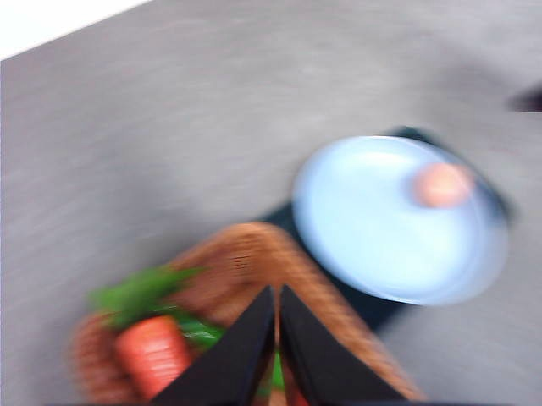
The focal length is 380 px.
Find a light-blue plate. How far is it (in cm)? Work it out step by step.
Pixel: (400, 249)
Opposite edges: (294, 198), (507, 240)
Size in the image = sqrt((507 - 294)^2 + (240 - 198)^2) = 217 px
Actual size ≈ 24.6 cm
Depth = focal length * actual size / size in the image = 380 * 24.6 / 217 = 43.1 cm
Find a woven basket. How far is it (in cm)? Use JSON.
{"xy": [251, 255], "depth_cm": 37.5}
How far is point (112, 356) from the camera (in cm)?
31.8
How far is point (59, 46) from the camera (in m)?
0.576
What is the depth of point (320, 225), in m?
0.434
